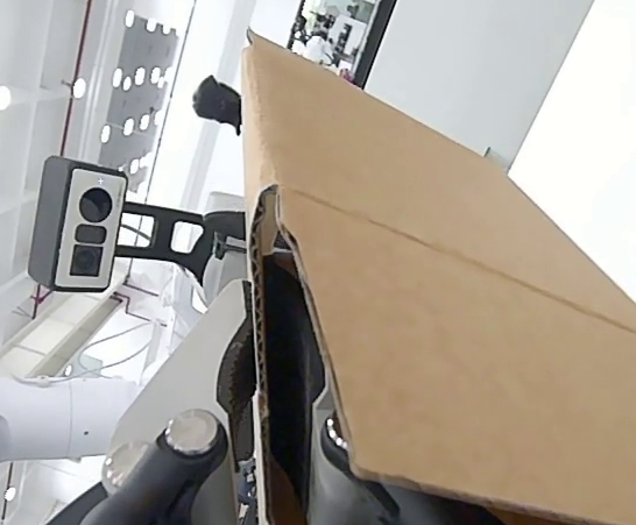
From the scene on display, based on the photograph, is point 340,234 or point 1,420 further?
point 1,420

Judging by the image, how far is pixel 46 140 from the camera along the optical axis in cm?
627.0

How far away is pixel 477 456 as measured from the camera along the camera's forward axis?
0.241 ft

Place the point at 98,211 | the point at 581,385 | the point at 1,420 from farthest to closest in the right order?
the point at 1,420
the point at 98,211
the point at 581,385

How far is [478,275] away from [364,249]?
27 millimetres

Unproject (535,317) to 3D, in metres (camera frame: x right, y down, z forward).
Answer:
(0.043, 0.011, 0.112)

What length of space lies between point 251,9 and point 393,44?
6.285 meters

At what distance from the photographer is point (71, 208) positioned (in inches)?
11.03

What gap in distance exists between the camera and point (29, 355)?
224.82 inches

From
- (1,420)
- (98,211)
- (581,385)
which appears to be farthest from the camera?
(1,420)

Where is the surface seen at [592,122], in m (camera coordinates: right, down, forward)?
(0.268, -0.137, 0.559)

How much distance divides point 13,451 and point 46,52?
6.381 meters

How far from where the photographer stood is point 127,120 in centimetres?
676.3

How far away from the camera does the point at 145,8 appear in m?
6.771

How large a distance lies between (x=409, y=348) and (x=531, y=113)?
3.128 feet

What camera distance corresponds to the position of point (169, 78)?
6.750 metres

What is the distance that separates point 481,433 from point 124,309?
6.653 metres

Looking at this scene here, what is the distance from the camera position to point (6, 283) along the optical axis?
237.30 inches

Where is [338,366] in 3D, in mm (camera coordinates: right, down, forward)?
(2, 15, 78)

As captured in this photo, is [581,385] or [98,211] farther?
[98,211]

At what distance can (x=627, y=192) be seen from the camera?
17.89 inches

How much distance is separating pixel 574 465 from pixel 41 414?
0.609 meters
